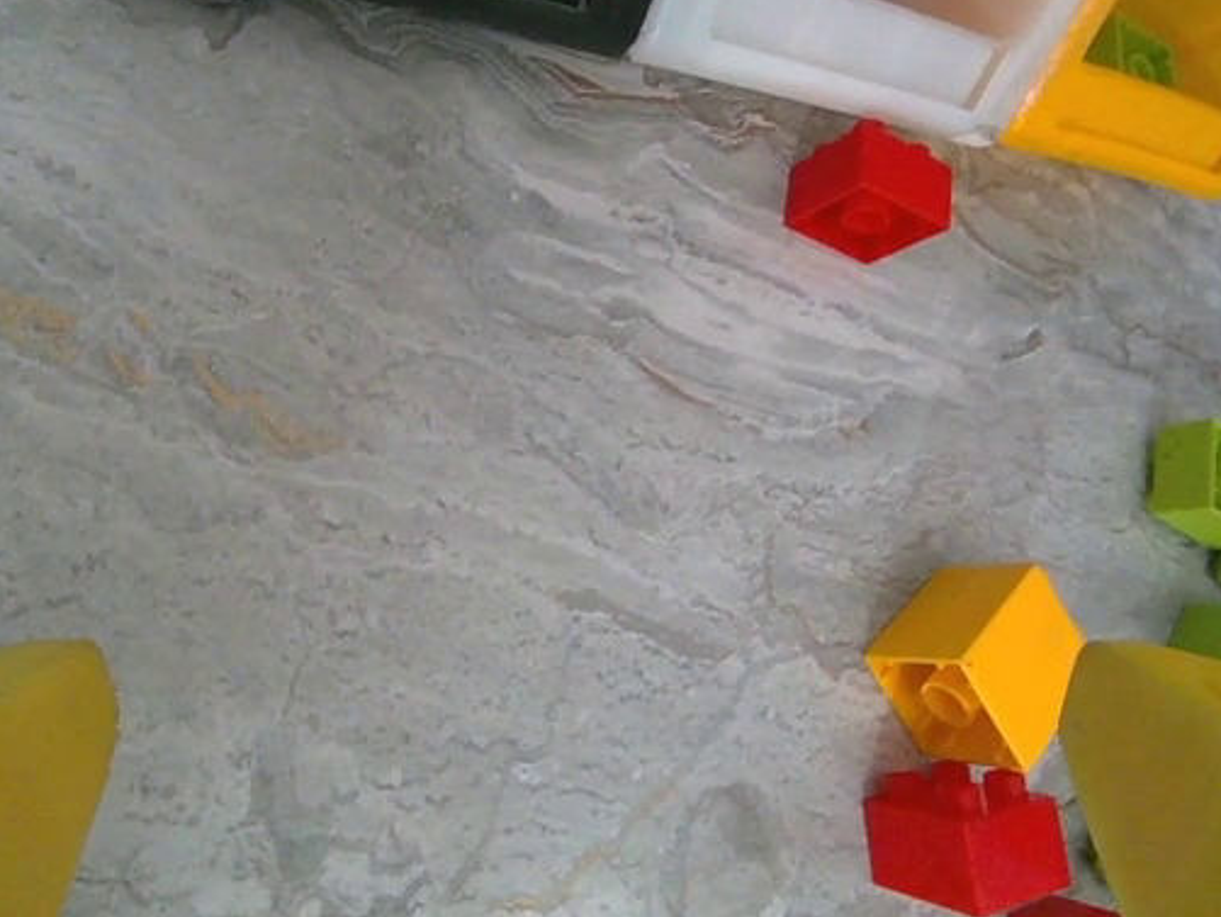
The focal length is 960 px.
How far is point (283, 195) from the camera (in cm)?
20.2
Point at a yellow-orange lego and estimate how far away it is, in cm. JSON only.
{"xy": [976, 657], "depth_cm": 21.9}
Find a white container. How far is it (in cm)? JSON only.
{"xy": [932, 32], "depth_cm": 24.8}
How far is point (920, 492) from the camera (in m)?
0.266
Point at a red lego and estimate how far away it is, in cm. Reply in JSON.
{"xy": [959, 845], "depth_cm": 20.9}
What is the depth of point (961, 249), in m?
0.300
